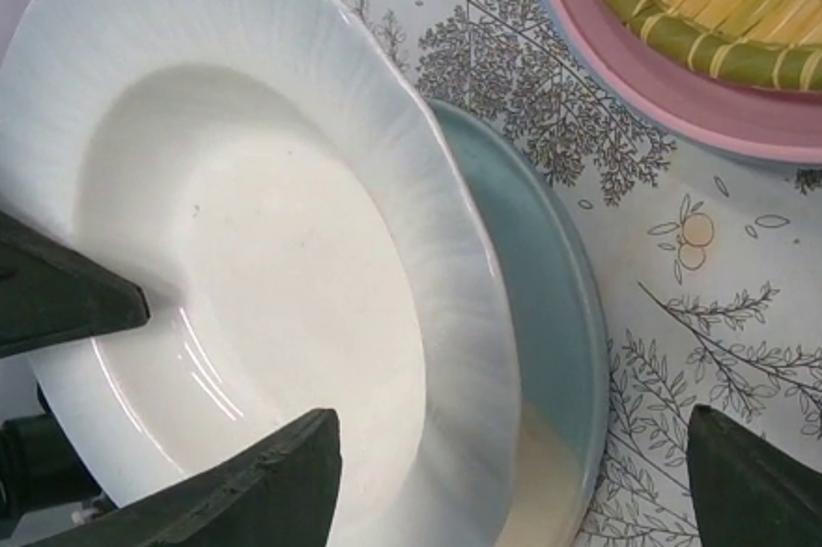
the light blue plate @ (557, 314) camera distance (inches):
9.3
